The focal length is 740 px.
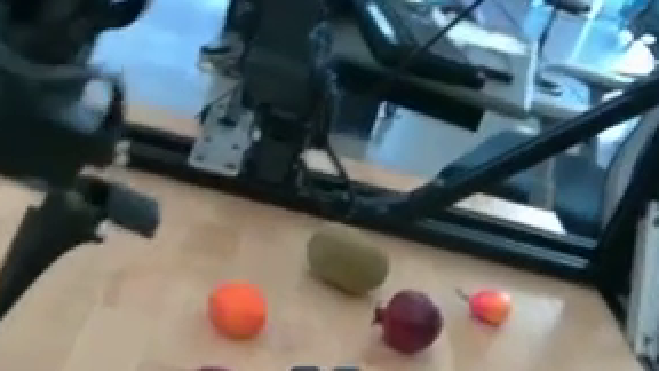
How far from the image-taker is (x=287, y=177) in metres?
0.759

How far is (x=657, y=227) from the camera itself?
75.3cm

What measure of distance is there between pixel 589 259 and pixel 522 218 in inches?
4.58

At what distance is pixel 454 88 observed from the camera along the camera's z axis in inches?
43.95

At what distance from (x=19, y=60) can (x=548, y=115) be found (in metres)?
1.487

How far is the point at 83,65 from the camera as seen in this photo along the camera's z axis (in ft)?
1.154

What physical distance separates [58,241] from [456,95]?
826 mm

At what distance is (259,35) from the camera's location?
69.0 centimetres

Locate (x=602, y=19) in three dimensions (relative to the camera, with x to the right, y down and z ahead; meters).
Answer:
(1.653, -0.998, 4.839)

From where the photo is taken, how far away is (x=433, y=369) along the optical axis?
0.575 metres

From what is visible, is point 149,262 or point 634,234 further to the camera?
point 634,234

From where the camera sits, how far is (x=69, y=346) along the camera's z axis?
47.2cm

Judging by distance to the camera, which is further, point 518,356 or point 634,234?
point 634,234

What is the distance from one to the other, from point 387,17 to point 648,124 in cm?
55.2

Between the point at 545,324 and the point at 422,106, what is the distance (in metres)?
0.505

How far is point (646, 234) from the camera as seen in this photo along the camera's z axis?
0.751 metres

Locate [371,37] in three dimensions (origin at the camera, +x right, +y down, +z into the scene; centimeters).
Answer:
(6.0, -22.0, 116.3)

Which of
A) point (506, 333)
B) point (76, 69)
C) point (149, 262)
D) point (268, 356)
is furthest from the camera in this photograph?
point (506, 333)

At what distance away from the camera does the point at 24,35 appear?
33.5cm

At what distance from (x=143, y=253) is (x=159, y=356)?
0.132 m

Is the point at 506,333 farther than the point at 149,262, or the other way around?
the point at 506,333

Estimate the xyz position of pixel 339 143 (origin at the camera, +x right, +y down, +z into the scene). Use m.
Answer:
(0.012, -0.063, 1.160)

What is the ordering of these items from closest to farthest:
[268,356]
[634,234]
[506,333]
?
[268,356]
[506,333]
[634,234]
